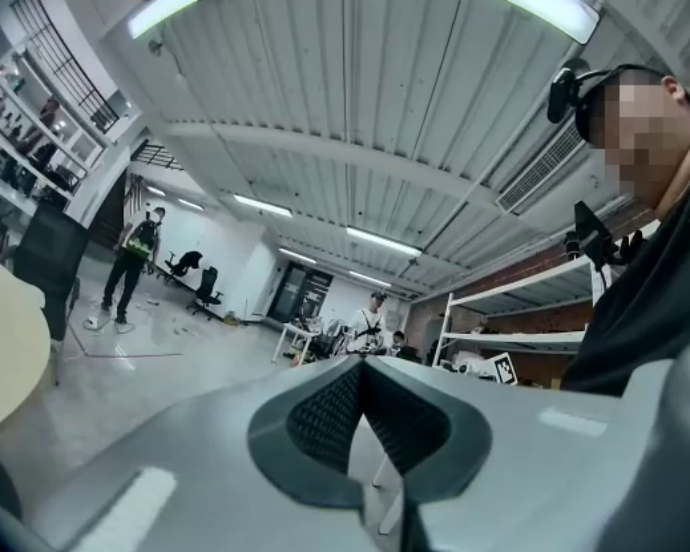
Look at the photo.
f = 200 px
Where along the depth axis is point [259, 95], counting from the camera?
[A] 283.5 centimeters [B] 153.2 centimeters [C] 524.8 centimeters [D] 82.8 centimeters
B
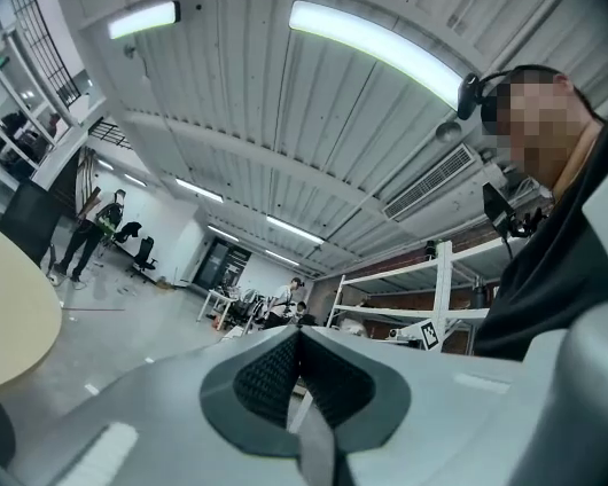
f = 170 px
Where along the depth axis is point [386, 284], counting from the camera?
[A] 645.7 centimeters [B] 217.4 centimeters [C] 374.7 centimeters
B
